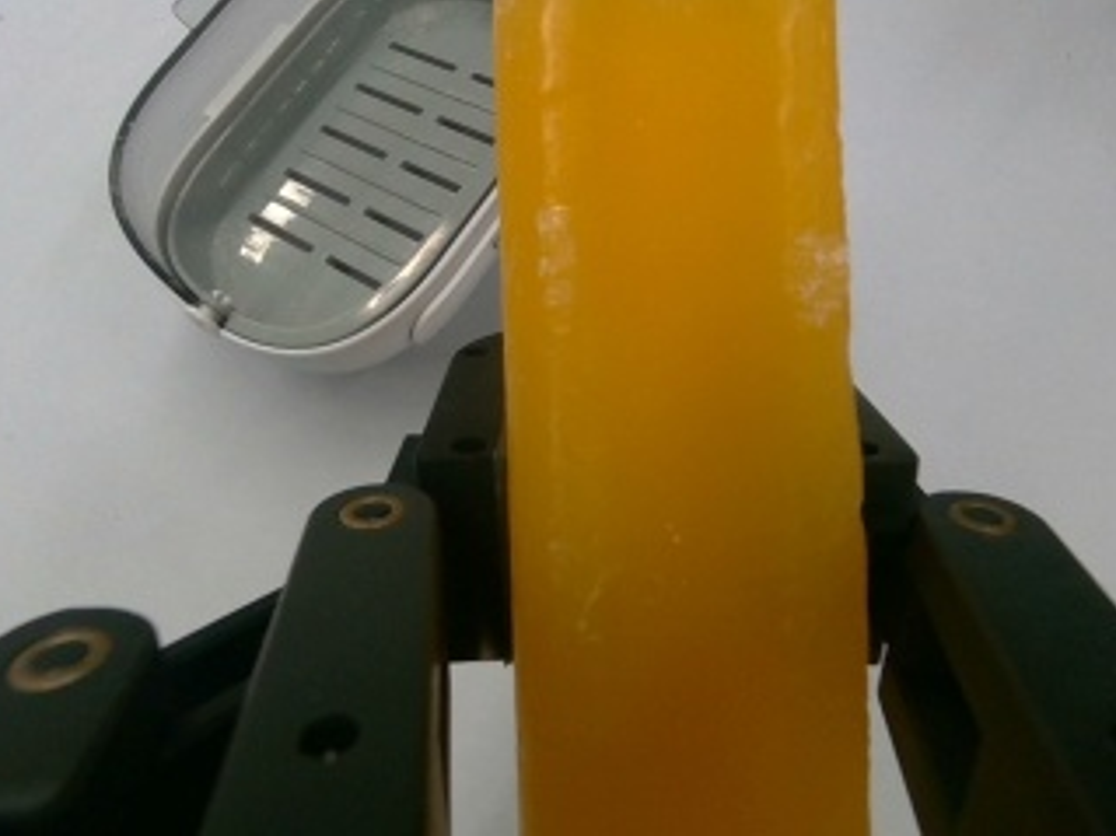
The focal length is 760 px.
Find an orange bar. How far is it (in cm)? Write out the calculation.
Pixel: (683, 459)
Endpoints: (507, 421), (850, 410)
Apparent span = sqrt((850 - 507)^2 + (421 - 410)^2) = 343 px
Actual span: about 3.4 cm
Depth = focal length * actual span / apparent span = 760 * 3.4 / 343 = 7.5 cm
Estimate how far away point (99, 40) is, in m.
0.251
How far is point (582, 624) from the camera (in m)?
0.073
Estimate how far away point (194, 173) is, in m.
0.202
